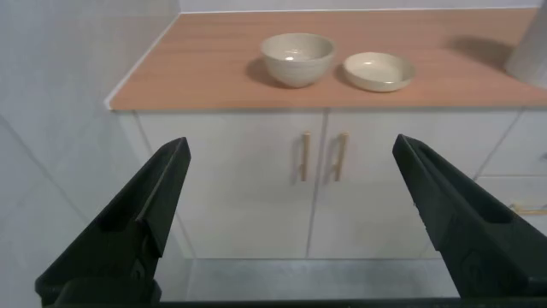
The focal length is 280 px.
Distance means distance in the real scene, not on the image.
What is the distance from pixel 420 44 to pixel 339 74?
0.305m

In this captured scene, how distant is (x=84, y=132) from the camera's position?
462 mm

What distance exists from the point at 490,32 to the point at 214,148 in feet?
2.735

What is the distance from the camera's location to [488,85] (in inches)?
22.02

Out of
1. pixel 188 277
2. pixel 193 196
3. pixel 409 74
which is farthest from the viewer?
pixel 188 277

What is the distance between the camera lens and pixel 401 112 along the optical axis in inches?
21.36

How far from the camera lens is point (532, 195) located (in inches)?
28.99

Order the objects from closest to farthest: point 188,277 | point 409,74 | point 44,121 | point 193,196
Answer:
point 44,121
point 409,74
point 193,196
point 188,277

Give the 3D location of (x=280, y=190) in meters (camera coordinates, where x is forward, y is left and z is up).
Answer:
(0.712, -0.023, -0.086)

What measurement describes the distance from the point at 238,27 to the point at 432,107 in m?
0.569

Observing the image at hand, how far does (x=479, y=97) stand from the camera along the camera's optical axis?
0.517 meters

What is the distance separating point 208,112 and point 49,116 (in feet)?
0.799

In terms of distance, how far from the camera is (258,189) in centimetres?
70.8

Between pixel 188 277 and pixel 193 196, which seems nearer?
pixel 193 196

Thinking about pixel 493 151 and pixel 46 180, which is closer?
pixel 46 180

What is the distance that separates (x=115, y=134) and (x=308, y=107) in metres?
0.383

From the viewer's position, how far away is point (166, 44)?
0.708m

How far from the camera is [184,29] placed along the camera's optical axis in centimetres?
79.5

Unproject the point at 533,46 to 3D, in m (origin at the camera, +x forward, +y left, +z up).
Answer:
(0.526, -0.504, 0.210)

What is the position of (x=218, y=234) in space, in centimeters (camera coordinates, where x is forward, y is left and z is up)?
(86.1, 16.5, -24.3)

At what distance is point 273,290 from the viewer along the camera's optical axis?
1.004 metres

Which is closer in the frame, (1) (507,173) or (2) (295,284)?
(1) (507,173)

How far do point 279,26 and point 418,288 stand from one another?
1.008 metres
